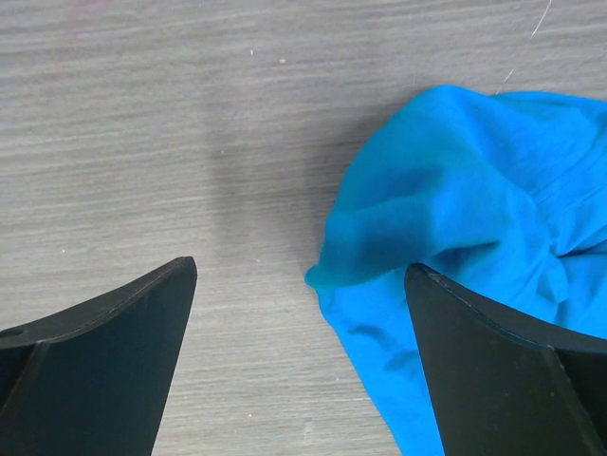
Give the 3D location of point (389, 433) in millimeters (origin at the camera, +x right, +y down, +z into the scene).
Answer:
(68, 165, 296)

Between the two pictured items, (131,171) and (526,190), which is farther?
(131,171)

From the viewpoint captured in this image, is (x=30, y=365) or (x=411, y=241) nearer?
(x=30, y=365)

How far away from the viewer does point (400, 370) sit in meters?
0.28

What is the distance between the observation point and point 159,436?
0.972ft

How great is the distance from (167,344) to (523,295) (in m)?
0.19

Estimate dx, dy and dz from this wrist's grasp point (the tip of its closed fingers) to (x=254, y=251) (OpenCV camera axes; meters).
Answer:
(-0.034, -0.001, 0.124)

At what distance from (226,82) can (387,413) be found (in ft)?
0.90

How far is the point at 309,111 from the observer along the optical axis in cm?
25.8

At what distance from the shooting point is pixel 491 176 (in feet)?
0.63

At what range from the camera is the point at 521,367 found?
0.07 meters

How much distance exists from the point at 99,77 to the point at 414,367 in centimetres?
31.0

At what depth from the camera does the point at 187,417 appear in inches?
11.56

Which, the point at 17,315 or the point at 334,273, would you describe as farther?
the point at 17,315

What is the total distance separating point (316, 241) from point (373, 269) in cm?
10.7

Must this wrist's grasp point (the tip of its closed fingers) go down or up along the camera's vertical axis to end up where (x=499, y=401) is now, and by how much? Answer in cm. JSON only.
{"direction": "down", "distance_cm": 1.9}

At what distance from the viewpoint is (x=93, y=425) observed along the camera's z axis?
81mm

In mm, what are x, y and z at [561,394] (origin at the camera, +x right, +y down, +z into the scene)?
(42, 27, 60)

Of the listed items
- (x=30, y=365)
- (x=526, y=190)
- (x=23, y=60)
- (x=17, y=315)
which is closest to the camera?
(x=30, y=365)

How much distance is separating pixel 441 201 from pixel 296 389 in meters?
0.20

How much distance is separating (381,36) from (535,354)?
23.9 centimetres

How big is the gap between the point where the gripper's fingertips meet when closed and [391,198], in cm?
6.7

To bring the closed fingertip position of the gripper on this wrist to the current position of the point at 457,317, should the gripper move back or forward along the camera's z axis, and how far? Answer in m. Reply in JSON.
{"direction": "back", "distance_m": 0.049}

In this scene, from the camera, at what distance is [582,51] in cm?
25.1

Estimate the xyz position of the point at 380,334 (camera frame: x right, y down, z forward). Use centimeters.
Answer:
(5.5, 7.8, 27.1)

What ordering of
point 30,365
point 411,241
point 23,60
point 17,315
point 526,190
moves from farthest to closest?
1. point 17,315
2. point 23,60
3. point 526,190
4. point 411,241
5. point 30,365

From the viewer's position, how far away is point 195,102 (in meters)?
0.26
